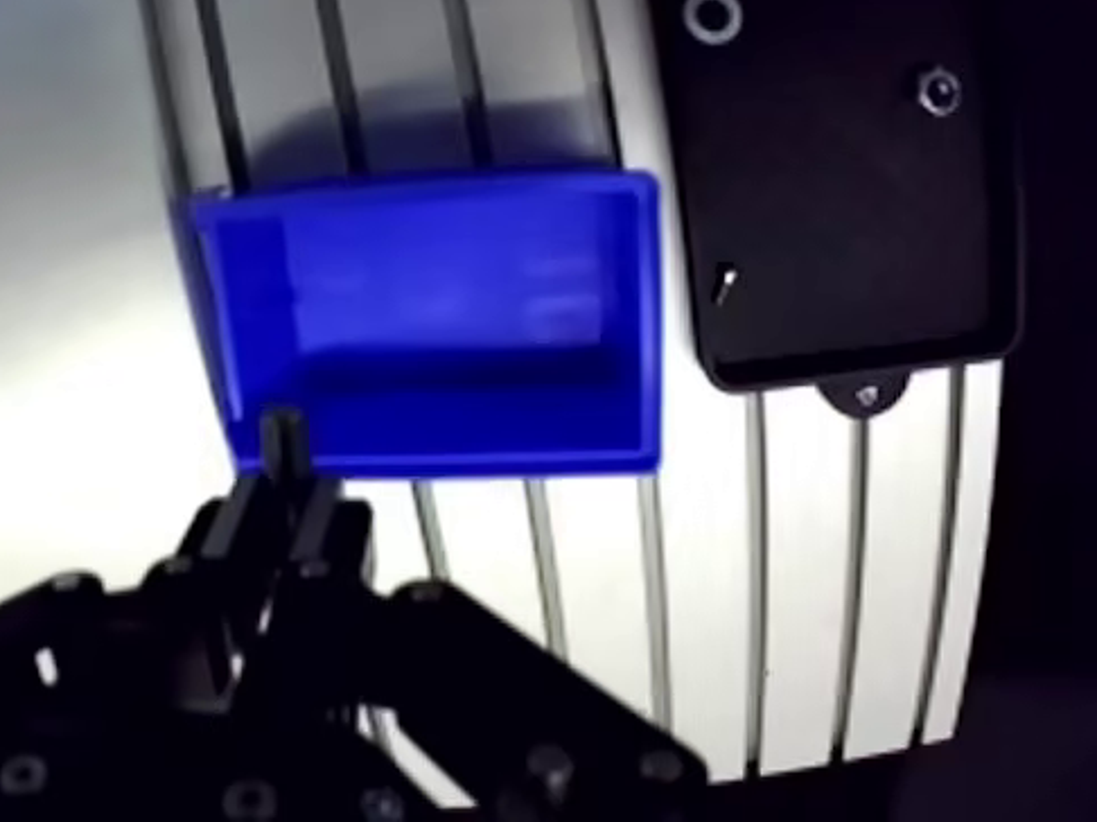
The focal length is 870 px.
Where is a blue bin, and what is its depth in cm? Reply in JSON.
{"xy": [429, 310], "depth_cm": 35.4}
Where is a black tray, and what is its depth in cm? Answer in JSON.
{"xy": [845, 184], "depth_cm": 31.4}
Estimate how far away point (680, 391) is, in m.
0.356
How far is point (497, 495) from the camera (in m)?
0.384
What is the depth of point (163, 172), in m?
0.335
